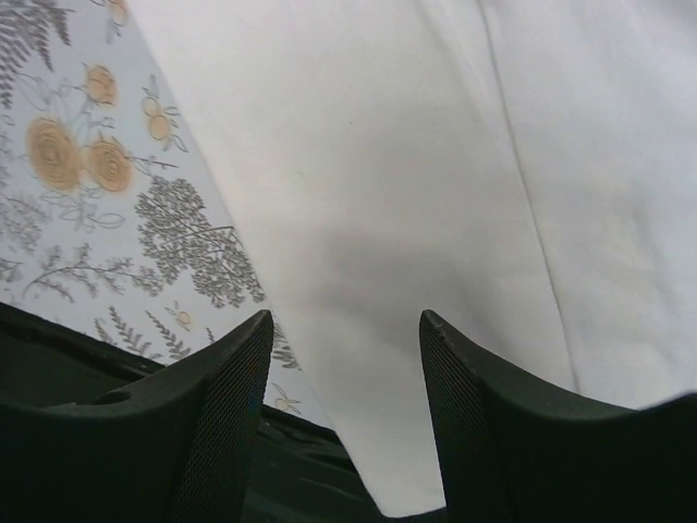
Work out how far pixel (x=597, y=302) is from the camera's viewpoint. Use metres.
0.160

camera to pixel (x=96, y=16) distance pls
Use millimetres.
197

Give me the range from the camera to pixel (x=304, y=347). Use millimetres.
215

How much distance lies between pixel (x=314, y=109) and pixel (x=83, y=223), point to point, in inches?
6.3

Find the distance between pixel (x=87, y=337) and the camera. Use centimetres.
27.9

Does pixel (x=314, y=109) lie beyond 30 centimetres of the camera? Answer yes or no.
no

